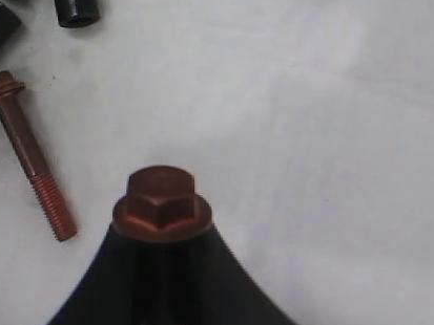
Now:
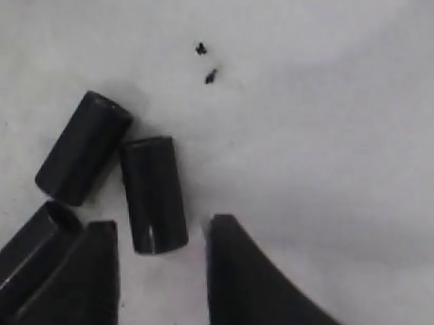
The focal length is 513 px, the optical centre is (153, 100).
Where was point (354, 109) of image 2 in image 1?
out of view
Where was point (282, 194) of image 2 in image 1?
out of view
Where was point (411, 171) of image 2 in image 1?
out of view
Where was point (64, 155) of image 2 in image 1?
out of view
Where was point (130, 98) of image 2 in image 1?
out of view
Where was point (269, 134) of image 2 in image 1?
out of view
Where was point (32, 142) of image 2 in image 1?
out of view
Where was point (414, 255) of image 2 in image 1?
[270, 26]
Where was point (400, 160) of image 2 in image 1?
out of view
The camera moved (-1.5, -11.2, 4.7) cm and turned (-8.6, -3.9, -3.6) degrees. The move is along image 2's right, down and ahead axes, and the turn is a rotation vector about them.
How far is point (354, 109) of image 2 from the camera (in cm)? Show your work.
In image 1: out of view, so can't triangulate
Depth ~ 16.5 cm
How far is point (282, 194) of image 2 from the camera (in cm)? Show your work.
In image 1: out of view, so can't triangulate
Depth ~ 16.8 cm
